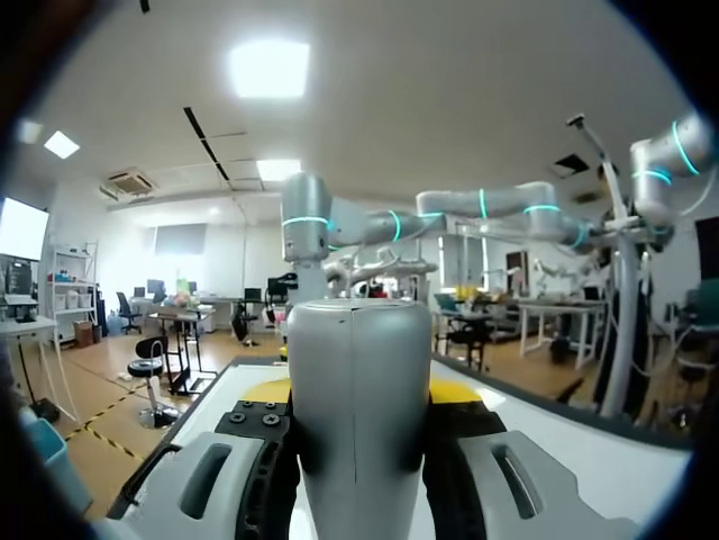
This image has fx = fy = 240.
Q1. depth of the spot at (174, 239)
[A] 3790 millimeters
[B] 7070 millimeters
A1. A

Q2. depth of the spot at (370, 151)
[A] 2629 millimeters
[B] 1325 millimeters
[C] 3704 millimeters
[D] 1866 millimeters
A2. A

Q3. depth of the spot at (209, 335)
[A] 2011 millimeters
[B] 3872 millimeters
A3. B

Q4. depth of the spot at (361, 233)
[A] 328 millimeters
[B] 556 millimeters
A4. B

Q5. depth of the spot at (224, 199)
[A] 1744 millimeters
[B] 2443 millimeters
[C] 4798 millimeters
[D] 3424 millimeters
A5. D

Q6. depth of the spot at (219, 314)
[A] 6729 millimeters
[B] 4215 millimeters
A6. B

